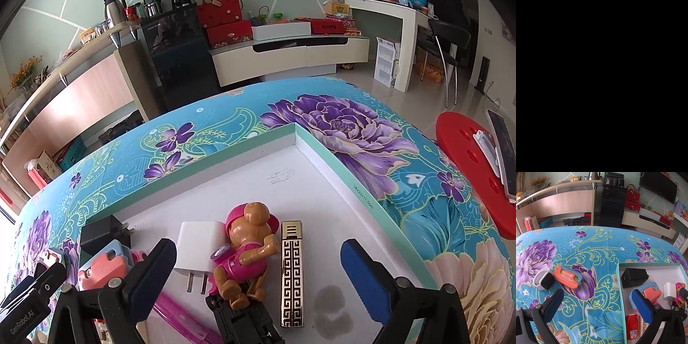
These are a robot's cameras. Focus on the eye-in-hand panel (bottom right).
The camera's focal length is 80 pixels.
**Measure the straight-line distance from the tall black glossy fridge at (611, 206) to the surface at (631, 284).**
113.0 centimetres.

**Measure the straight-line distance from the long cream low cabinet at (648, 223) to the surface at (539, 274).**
151.0 centimetres.

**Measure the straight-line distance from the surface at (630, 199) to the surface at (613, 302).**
146.4 centimetres.

